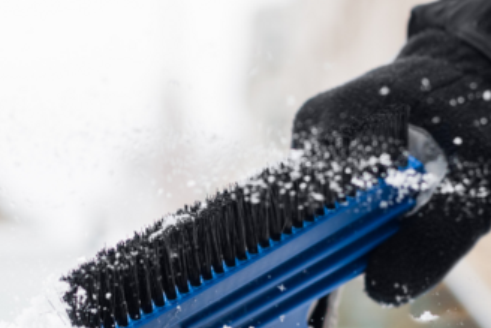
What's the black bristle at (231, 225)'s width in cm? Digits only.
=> 3.5
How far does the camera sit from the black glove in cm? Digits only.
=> 40.1
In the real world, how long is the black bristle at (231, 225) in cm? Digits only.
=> 19.7
